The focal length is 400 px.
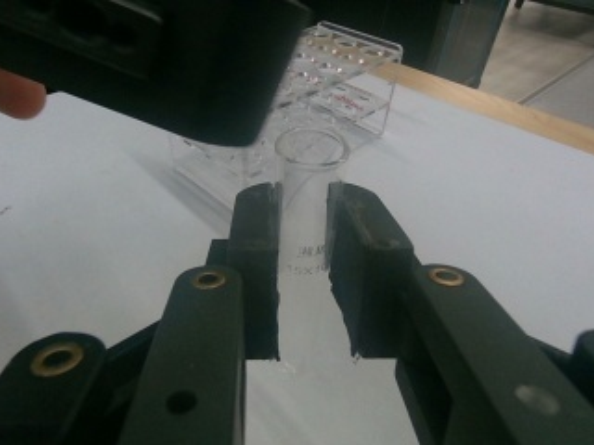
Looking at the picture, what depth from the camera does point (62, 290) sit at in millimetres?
205

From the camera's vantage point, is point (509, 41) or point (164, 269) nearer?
point (164, 269)

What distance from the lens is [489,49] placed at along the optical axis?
1777mm

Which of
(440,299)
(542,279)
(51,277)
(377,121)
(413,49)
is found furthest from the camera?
(413,49)

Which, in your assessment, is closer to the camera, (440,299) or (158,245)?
(440,299)

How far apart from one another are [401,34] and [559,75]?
57.92 inches

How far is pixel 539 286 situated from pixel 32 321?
0.267 metres

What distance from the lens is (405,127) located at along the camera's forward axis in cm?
35.6

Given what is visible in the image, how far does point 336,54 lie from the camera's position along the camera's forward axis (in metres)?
0.290

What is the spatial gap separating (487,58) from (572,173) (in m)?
1.750

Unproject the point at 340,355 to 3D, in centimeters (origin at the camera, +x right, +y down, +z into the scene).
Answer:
(2.0, 6.2, 19.0)

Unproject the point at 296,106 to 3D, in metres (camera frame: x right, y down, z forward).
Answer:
(-0.001, -0.069, 0.239)

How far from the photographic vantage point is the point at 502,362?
0.054m

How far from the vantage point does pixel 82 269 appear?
0.217m

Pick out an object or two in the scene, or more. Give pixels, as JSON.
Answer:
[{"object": "clear glass tube", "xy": [305, 197]}]

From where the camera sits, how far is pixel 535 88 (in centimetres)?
212.0

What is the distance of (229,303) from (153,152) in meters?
0.271

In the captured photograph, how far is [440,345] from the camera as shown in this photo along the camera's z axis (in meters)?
0.061
